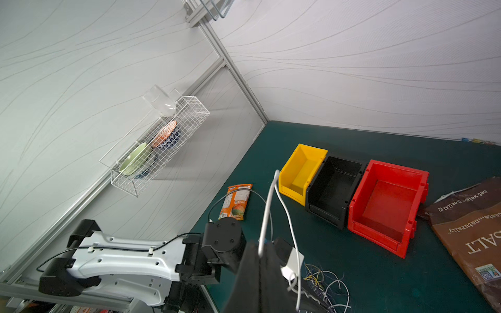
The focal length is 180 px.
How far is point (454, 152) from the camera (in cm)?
47.4
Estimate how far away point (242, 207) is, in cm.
70.8
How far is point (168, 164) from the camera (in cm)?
76.7
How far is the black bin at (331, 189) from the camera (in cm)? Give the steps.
Real size ≈ 18.3 cm
Edge pixels: (322, 218), (343, 159)
Apparent size = √((343 − 322)² + (218 − 159)²) = 63 px
Depth = focal length × real size ÷ apparent size = 180 × 18.3 ÷ 63 = 52.3 cm
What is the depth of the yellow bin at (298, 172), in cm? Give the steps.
Real size ≈ 18.8 cm
Edge pixels: (289, 197), (310, 146)
Apparent size = √((310 − 289)² + (197 − 146)²) = 55 px
Depth = focal length × real size ÷ apparent size = 180 × 18.8 ÷ 55 = 61.5 cm
